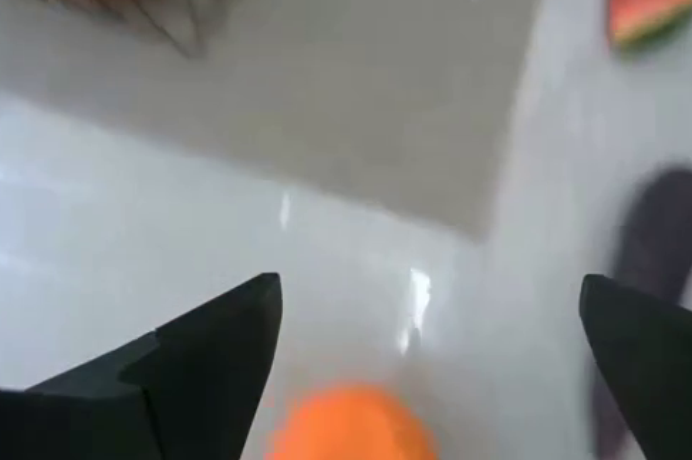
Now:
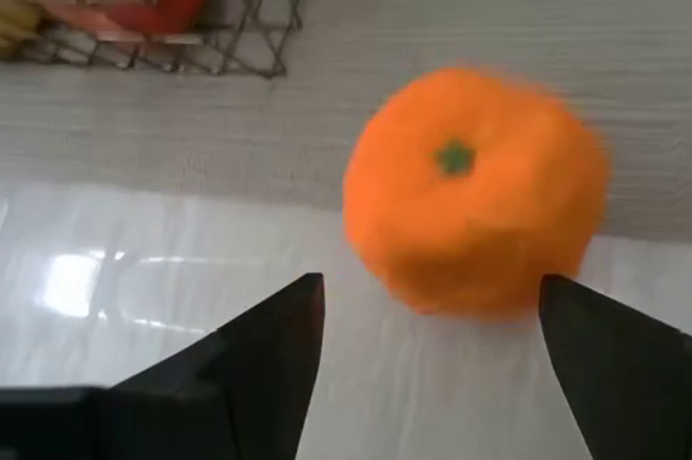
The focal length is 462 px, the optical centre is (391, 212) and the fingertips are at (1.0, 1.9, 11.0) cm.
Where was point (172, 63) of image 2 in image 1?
[100, 13]
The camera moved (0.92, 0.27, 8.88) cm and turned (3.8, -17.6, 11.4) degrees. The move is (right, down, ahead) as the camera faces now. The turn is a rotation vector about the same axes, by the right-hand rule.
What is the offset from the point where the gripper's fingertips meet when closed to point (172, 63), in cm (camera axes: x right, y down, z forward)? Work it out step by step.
In image 1: (100, 13)
Lens distortion: small
Without the rotation = (100, 13) rotated by (-3.8, 17.6, -11.4) degrees = (249, 111)
Parallax in x = 249 - 172 = 77 px
Pixels from centre = 249 - 391 = -142 px
Depth = (focal length · move right - pixels from centre · move ahead) / parallax = (462 · 0.92 - (-142) · 8.88) / 77 = (425.04 - (-1260.96)) / 77 = 1686 / 77 = 21.9 cm
Right of the camera ≈ -10.5 cm
Down from the camera ≈ -7.1 cm
From the fingertips = (right, down, depth) - fingertips = (-10.5, -7.1, 21.9) - (1.0, 1.9, 11.0) = (-11.5, -9.0, 10.9) cm
Would closing now pinch that exact spot? no
